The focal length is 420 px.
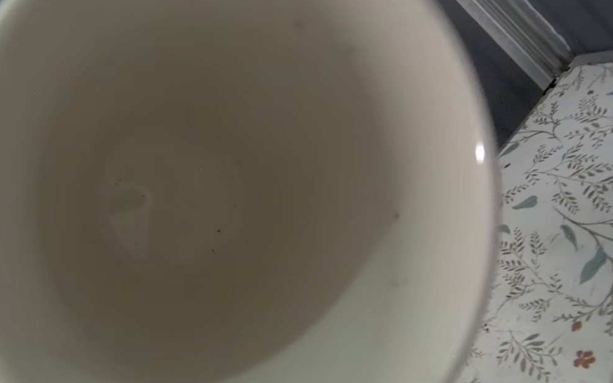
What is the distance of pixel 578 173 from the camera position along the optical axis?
1.782ft

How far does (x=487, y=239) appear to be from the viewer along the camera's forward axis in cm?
6.7

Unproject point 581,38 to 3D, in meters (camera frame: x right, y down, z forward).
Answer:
(0.395, -0.212, 0.698)

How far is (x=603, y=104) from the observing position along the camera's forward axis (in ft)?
1.918

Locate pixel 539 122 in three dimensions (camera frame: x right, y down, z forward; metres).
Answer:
(0.318, -0.092, 0.655)

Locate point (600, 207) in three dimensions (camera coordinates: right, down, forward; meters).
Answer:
(0.296, 0.015, 0.492)

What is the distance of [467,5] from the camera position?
71.5 cm

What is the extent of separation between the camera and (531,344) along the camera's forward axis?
451mm

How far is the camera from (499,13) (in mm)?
715

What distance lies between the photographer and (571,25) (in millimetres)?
686

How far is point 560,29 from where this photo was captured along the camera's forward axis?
70.8 centimetres

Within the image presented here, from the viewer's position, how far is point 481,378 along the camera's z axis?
0.465 m
